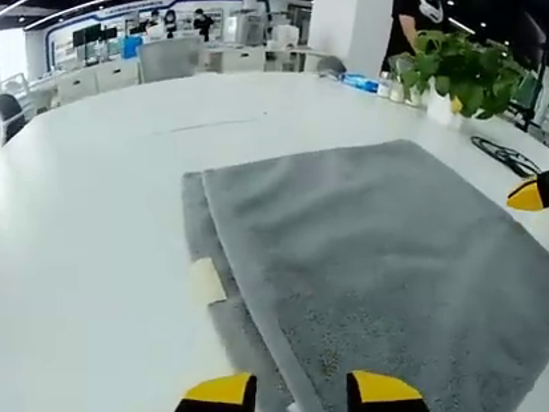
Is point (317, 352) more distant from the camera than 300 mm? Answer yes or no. No
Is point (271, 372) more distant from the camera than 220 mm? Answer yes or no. No
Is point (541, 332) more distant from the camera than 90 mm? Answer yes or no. Yes
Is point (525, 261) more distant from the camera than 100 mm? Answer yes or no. Yes
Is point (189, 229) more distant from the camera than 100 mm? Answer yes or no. Yes
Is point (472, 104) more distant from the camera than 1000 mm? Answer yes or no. No
